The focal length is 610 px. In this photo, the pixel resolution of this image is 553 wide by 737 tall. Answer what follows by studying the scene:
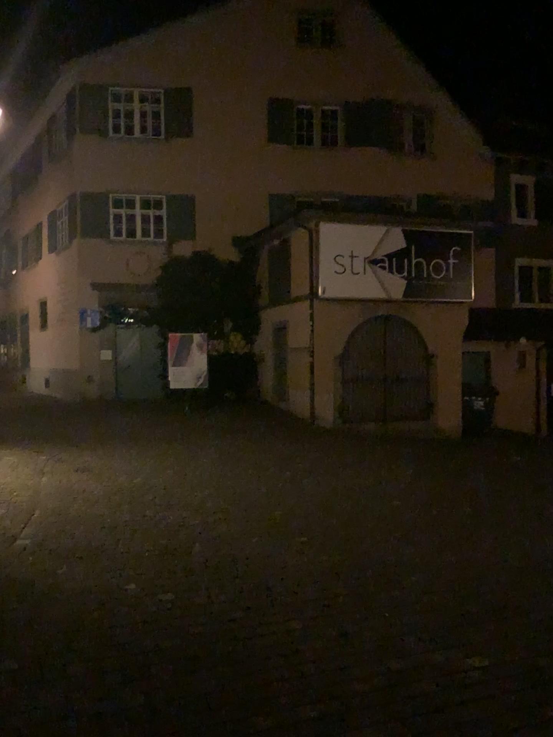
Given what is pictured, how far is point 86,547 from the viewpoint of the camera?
438cm

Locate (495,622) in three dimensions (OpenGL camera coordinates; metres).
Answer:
(1.26, -1.50, -3.51)

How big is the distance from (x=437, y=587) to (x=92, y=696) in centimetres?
231

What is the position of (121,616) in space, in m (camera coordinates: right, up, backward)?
(-0.84, -1.39, -3.34)

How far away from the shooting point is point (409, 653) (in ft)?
10.1

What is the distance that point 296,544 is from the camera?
15.6 ft

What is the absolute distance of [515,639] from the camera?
10.9 ft

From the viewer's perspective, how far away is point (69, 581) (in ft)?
12.4

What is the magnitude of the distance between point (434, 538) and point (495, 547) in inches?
18.2

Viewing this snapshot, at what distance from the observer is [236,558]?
435cm

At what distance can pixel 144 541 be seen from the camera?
15.0ft

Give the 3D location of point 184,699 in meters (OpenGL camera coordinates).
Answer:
(-0.38, -1.42, -2.57)

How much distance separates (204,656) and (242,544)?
1.74 m

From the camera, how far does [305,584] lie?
3.94 metres

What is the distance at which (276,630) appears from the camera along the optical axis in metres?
3.27
